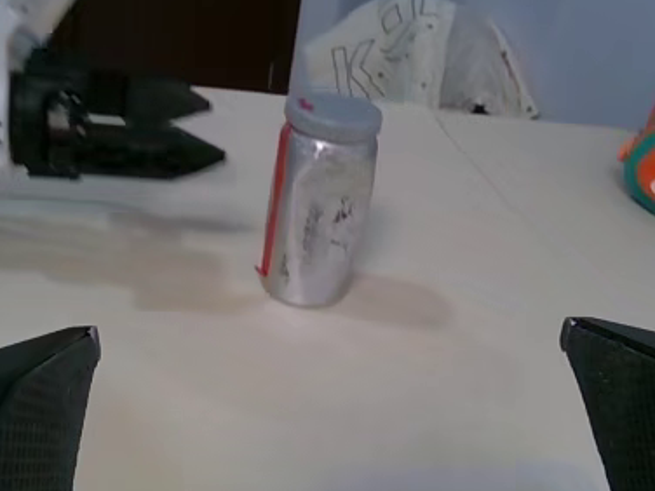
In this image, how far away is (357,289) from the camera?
1.361 ft

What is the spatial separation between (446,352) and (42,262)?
229 millimetres

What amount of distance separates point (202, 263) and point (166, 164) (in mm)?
74

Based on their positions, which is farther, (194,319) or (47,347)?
(194,319)

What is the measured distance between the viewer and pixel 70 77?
1.139ft

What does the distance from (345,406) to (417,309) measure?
105 millimetres

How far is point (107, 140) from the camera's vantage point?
340 mm

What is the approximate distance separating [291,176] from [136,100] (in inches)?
4.13

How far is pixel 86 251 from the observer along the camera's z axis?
391 mm

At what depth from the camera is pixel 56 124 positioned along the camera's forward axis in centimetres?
33.2

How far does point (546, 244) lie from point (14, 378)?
0.488m

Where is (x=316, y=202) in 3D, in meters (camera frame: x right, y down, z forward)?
(-0.006, -0.022, 0.356)

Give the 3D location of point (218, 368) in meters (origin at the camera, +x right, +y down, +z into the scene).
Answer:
(-0.053, 0.059, 0.328)

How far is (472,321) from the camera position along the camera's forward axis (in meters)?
0.410

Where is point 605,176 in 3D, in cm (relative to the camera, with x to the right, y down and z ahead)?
(26.4, -6.5, 67.3)

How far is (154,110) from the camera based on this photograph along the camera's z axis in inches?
15.36

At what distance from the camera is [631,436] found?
0.087 meters

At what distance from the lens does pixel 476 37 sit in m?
1.371

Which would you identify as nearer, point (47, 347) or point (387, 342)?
point (47, 347)

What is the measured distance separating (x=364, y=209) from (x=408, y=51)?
1.158 meters
